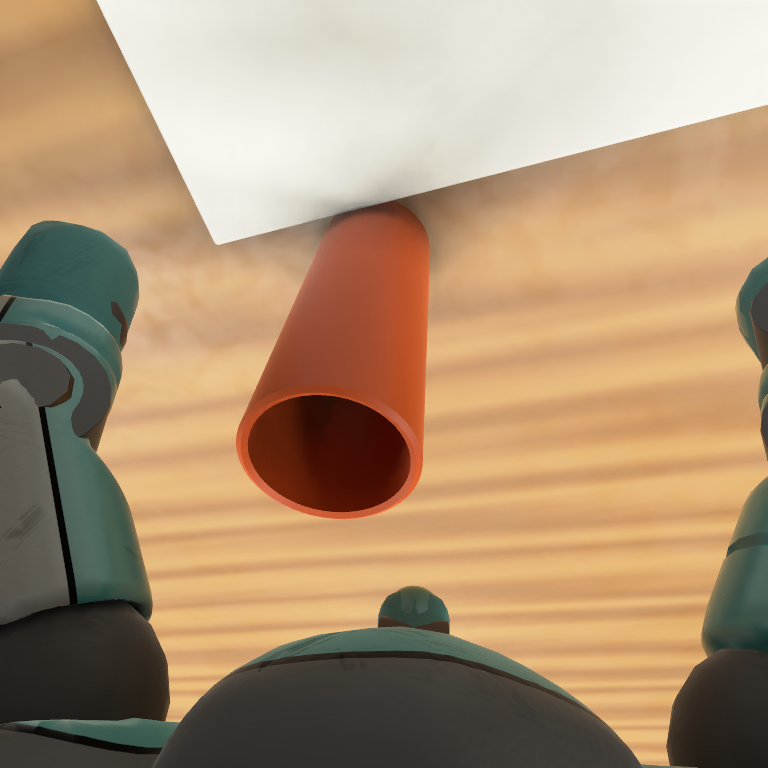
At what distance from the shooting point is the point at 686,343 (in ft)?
0.834

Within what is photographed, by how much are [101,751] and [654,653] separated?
0.489 metres

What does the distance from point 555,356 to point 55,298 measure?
0.227 metres

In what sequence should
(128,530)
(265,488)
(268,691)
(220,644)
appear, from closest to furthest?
(268,691)
(128,530)
(265,488)
(220,644)

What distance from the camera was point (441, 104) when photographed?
18.7 cm

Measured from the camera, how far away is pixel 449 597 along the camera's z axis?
403 millimetres

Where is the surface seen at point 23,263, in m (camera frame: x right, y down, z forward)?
(-0.060, -0.020, 0.088)

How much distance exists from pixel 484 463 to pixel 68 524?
0.896ft

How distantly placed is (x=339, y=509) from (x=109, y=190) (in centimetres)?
18.1

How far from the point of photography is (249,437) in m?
0.136

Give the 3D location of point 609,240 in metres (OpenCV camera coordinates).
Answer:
(0.096, -0.061, 0.227)

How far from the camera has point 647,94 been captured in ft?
0.592

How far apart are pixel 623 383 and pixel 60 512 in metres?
0.265

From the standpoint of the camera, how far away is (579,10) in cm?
16.8

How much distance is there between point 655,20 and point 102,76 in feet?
0.649

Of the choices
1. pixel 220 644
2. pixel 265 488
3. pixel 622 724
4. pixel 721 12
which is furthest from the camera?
pixel 622 724

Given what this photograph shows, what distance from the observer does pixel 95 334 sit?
84mm

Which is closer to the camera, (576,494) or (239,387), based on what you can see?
(239,387)

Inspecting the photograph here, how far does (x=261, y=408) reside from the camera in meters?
0.126

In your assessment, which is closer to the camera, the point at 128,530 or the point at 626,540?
the point at 128,530

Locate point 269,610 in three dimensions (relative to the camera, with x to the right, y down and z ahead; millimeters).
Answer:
(-94, 186, 437)

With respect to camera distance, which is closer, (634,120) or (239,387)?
(634,120)

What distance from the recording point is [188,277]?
255 millimetres
